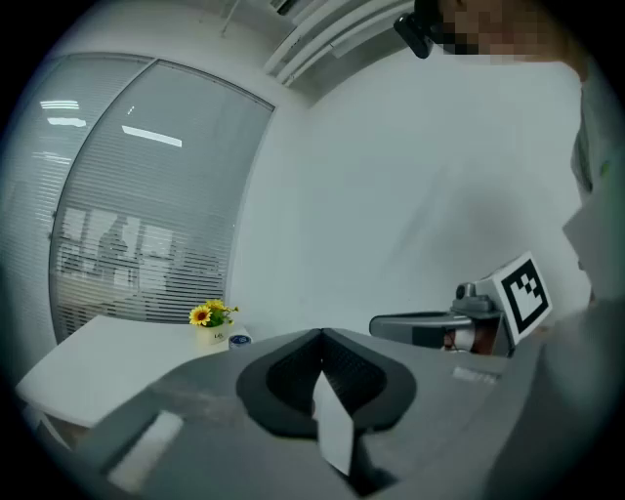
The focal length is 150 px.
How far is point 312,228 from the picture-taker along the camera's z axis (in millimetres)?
721

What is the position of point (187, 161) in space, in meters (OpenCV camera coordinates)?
(-0.675, -0.478, 0.573)

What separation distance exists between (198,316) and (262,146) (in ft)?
3.350

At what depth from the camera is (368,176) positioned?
534 mm

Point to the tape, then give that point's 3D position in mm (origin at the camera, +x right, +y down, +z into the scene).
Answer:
[240,338], at (-293, 351, 502)

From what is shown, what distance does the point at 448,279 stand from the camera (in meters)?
0.315

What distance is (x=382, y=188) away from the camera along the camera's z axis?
491 mm

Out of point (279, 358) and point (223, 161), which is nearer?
point (279, 358)

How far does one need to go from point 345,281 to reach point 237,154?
3.091ft

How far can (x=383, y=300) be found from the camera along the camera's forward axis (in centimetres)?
44.1

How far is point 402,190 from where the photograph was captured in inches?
17.18

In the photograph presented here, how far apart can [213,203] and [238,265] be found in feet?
1.202

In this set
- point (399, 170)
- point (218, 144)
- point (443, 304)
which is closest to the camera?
point (443, 304)

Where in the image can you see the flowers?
(211, 315)

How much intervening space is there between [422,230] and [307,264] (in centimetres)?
50.7

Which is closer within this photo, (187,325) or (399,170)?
(399,170)

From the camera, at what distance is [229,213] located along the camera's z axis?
749 mm

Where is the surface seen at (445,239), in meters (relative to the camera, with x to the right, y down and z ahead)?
(0.370, -0.031, 0.333)

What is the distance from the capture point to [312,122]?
2.953ft
